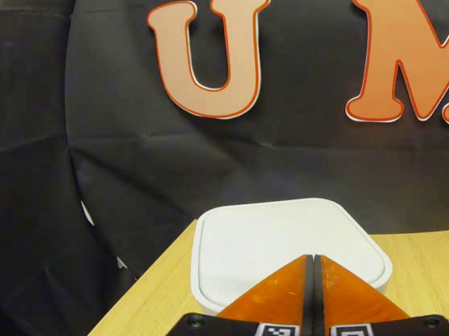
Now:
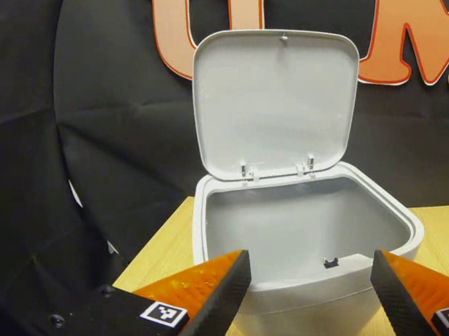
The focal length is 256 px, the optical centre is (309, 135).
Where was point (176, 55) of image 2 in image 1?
[180, 90]
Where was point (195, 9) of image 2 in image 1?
[196, 46]
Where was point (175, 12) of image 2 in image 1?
[177, 49]
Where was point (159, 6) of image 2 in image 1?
[162, 42]
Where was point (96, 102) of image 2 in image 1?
[106, 131]
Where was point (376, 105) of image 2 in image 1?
[370, 141]
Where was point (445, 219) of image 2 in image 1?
[441, 244]
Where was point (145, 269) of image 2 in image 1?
[152, 286]
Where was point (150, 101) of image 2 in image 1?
[157, 132]
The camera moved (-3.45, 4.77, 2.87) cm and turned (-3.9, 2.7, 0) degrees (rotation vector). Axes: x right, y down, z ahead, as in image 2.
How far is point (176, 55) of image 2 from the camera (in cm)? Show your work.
Same point in image 1: (180, 90)
Lens distortion: too large to triangulate
Estimated depth ≈ 49.8 cm
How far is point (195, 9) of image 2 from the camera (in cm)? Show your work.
Same point in image 1: (196, 46)
Lens distortion: too large to triangulate
Estimated depth ≈ 44.1 cm
